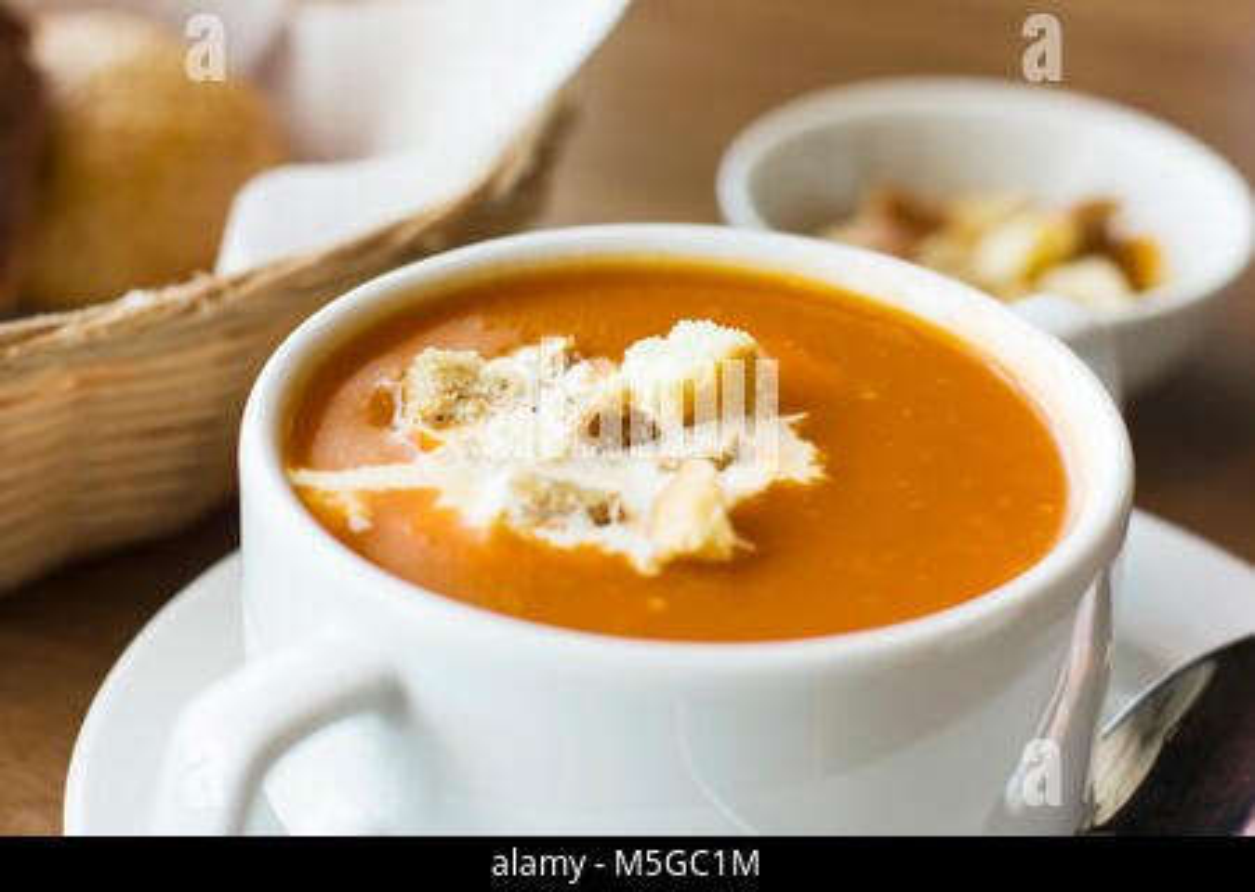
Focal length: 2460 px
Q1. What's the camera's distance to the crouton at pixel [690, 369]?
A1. 32.3 centimeters.

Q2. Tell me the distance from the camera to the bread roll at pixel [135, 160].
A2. 45.6 centimeters.

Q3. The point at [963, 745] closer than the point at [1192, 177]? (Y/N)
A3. Y.

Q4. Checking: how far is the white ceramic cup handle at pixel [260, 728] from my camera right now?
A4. 28.0 centimeters.

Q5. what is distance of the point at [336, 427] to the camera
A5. 33.0 centimeters.

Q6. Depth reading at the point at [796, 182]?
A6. 53.1 centimeters.

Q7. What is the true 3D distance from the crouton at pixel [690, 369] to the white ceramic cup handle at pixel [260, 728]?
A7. 7.8 centimeters.

